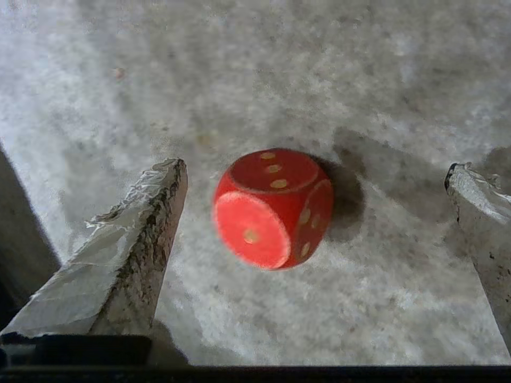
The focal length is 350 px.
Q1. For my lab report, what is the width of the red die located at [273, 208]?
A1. 6.3 cm

